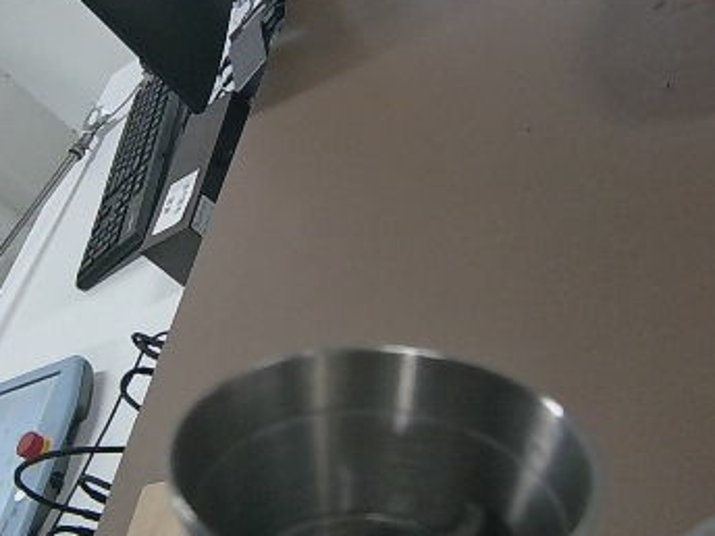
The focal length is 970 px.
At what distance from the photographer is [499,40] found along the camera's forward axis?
73.6cm

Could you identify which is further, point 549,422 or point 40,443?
point 40,443

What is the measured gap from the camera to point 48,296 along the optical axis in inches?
52.30

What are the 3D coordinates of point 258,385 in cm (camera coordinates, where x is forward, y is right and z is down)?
(22.5, -2.3, 2.7)

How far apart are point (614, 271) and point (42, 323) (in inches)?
37.46

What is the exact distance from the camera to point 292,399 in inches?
9.00

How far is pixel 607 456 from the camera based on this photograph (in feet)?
1.51

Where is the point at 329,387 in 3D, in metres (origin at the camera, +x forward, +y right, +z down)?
(0.231, -0.007, 0.028)

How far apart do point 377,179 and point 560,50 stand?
161 millimetres

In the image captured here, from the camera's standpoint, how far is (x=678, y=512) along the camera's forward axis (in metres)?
0.42

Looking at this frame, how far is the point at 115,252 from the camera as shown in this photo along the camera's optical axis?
3.945ft

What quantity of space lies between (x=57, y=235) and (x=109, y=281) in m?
0.29

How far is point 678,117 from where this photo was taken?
55.9 cm

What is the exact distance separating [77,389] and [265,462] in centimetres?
86.3

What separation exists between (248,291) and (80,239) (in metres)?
0.69

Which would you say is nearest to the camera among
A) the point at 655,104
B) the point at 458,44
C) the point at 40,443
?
the point at 655,104

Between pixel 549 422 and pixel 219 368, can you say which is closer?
pixel 549 422

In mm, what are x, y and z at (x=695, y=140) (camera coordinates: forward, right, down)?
(539, 183, -70)

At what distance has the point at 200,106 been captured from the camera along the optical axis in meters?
0.97

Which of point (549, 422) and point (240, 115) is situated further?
point (240, 115)

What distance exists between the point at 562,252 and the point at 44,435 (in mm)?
657

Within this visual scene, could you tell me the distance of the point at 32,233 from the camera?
1.55m

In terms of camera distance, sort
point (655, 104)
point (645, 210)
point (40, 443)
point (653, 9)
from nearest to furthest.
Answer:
point (645, 210) < point (655, 104) < point (653, 9) < point (40, 443)
